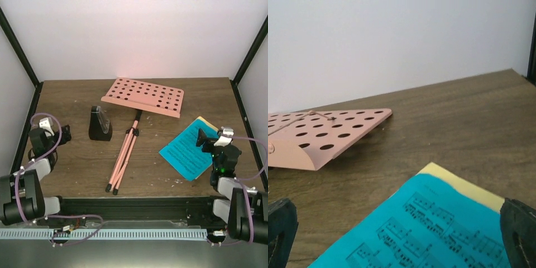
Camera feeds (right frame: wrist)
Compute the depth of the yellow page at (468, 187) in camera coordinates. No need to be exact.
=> 26 cm
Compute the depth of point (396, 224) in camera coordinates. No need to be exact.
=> 24 cm
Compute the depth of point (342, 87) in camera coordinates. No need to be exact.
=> 55 cm
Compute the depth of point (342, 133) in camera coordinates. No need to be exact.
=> 34 cm
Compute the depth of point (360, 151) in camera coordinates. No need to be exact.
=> 37 cm
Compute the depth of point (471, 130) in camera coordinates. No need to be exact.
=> 36 cm
